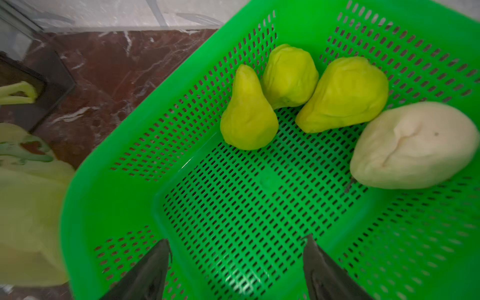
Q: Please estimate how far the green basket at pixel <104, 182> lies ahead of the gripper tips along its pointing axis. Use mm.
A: 87 mm
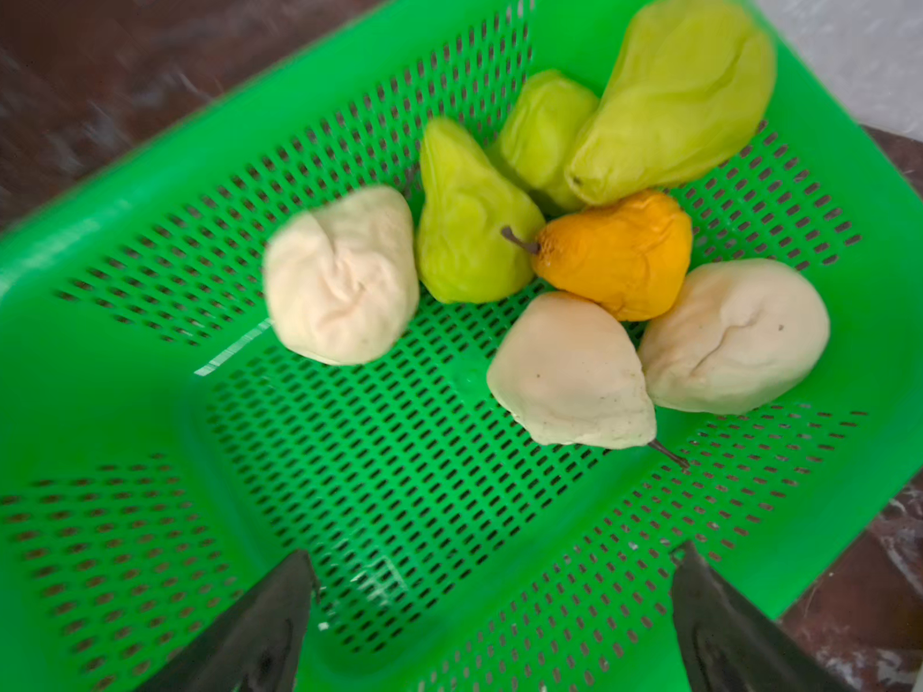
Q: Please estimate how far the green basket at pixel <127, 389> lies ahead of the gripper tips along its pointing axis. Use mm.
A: 101 mm
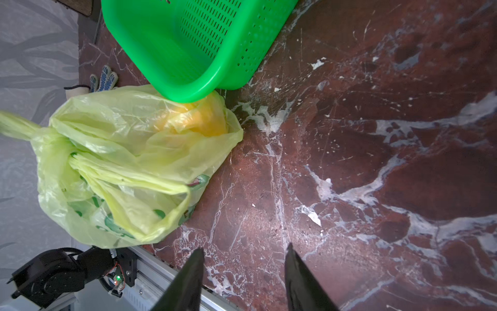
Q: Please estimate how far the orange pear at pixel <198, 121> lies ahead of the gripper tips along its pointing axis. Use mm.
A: 131 mm
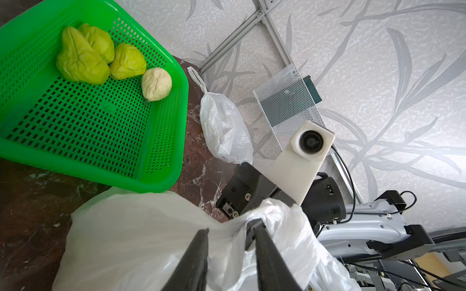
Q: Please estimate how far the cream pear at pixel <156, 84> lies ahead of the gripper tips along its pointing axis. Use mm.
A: 384 mm
